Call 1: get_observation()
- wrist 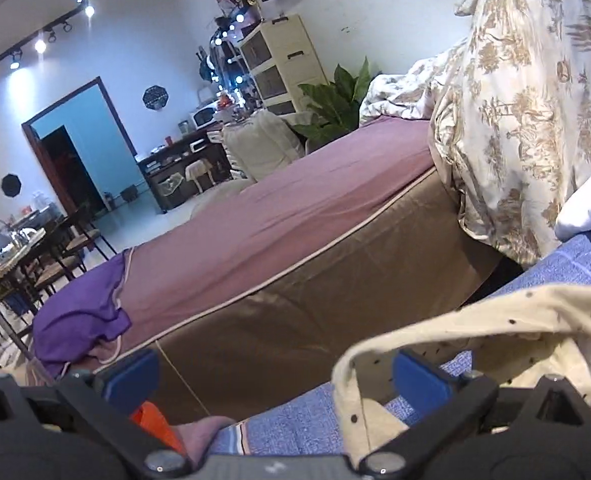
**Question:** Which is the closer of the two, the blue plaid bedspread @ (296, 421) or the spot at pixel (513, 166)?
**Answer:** the blue plaid bedspread @ (296, 421)

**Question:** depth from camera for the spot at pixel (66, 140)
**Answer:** 4174 mm

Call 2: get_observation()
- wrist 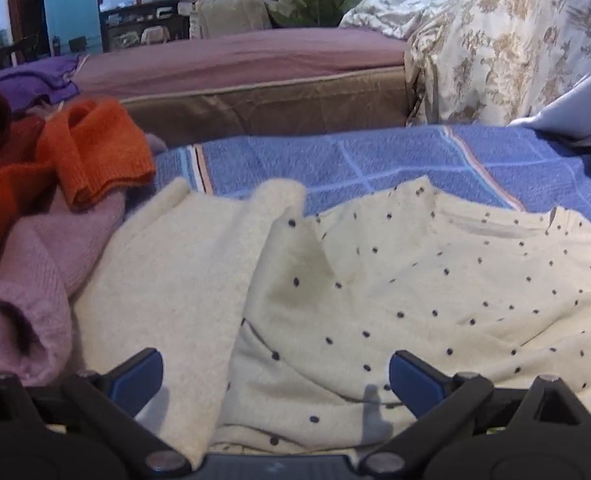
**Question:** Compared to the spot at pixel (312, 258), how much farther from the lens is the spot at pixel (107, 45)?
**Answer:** 3491 mm

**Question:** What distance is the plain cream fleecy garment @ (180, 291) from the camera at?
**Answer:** 220 mm

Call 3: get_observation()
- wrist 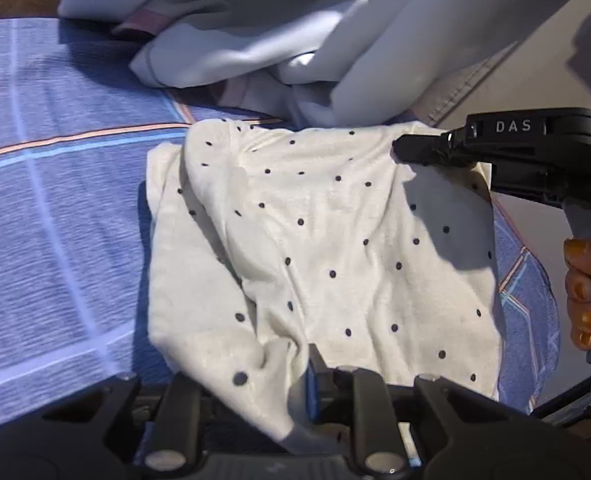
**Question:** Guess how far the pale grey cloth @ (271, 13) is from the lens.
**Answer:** 381 mm

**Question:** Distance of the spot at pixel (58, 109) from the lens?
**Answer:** 270 mm

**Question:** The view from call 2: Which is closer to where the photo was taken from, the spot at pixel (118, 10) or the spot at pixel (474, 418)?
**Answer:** the spot at pixel (474, 418)

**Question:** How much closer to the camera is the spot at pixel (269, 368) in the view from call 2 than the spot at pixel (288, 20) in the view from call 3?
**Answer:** 192 mm

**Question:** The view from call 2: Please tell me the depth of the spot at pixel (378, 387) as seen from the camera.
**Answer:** 172 mm

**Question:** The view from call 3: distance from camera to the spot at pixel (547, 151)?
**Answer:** 143 mm

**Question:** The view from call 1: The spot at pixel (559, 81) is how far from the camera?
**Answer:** 594 mm

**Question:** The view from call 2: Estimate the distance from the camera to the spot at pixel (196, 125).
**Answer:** 750 mm

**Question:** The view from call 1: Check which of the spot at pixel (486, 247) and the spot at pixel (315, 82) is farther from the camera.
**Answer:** the spot at pixel (315, 82)

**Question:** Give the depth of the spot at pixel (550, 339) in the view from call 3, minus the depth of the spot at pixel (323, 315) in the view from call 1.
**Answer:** -382 mm

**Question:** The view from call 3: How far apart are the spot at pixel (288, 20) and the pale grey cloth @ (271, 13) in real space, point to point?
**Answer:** 38 mm

